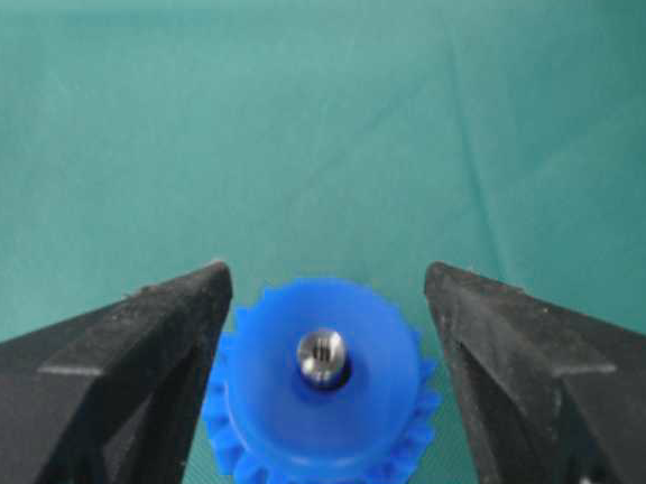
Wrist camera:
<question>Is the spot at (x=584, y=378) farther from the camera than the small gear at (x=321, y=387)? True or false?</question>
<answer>false</answer>
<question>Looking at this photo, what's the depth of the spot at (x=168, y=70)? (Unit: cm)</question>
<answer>28.7</answer>
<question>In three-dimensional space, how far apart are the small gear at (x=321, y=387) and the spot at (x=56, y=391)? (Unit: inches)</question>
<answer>4.1</answer>
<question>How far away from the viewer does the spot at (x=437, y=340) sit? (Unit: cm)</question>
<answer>23.9</answer>
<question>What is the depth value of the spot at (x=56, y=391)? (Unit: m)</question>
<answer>0.083</answer>
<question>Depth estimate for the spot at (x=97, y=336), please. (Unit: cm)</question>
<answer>10.2</answer>
